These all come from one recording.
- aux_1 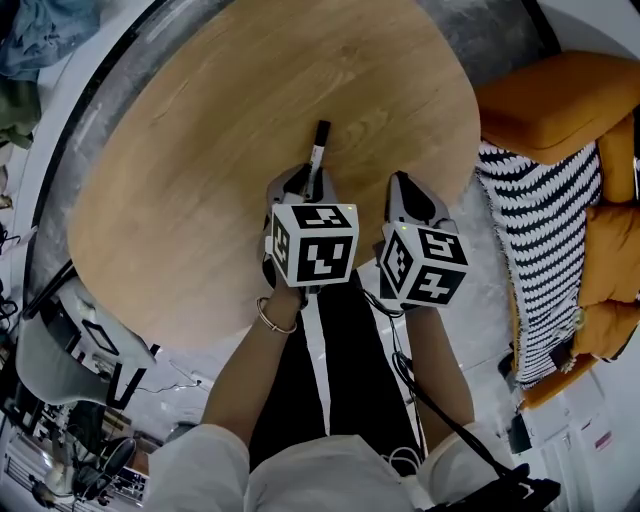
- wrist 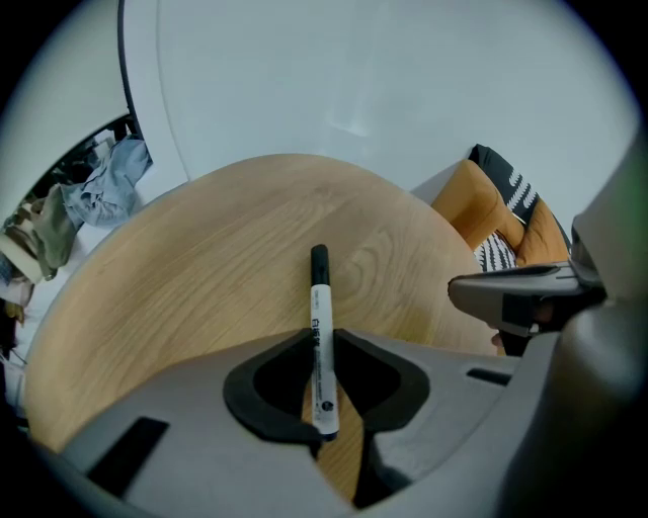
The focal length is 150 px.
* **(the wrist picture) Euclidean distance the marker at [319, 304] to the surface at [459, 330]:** 15.0 cm
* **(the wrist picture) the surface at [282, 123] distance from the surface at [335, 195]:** 70.3 cm
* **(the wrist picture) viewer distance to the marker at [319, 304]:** 11.5 cm
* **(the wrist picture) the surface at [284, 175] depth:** 22.0 cm
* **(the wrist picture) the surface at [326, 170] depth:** 24.9 cm
